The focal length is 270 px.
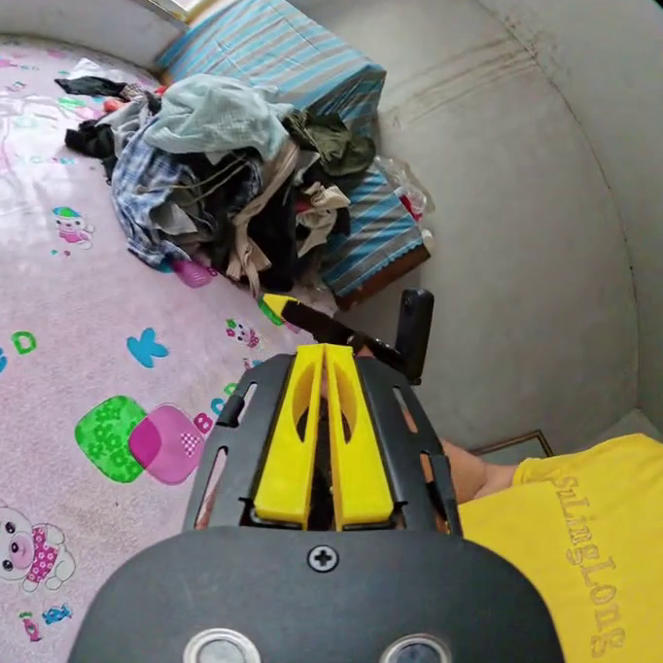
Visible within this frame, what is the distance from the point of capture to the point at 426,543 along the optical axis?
0.05 m

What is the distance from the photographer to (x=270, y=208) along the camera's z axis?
3.179 feet

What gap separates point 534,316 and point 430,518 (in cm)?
224.5

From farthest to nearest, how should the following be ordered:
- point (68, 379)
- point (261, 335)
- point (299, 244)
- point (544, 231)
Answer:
point (544, 231), point (299, 244), point (261, 335), point (68, 379)

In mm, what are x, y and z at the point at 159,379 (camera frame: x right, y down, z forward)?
(-343, 92, 477)

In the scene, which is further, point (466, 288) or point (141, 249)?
point (466, 288)

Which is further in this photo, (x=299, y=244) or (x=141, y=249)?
(x=299, y=244)

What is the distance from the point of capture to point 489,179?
1.60 m

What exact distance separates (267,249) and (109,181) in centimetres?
59.9

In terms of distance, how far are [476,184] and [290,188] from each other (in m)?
1.41

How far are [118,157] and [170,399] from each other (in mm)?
731

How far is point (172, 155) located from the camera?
62.2cm

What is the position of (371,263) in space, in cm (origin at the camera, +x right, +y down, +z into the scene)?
(21.7, -36.1, 144.4)

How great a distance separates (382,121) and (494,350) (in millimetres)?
1842

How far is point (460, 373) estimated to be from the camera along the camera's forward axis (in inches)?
77.42

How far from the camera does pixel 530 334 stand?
69.81 inches

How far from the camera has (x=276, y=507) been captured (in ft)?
0.19

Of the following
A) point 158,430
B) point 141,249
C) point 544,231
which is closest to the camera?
point 158,430

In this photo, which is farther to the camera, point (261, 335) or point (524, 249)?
point (524, 249)

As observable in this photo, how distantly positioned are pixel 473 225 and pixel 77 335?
209.9 centimetres

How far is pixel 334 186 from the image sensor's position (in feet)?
3.79

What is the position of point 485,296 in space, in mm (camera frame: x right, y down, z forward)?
(1096, -257, 1789)

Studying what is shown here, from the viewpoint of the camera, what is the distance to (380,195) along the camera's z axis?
52.30 inches
